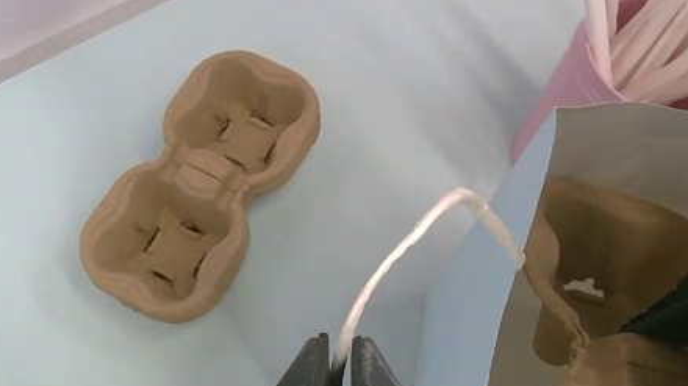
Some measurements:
> How far do the fingertips need to slide left or right to match up with the brown pulp cup carrier @ <168, 236> (inches)? Answer in JSON. Count right as positive.
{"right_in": -5.2}
> Are my finger tips less than 30 in off from the pink cup? Answer in JSON.
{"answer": true}
> In gripper-forward terms, how far away is the brown pulp cup carrier @ <168, 236> from the tips (inches)? Answer in JSON.
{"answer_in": 9.5}
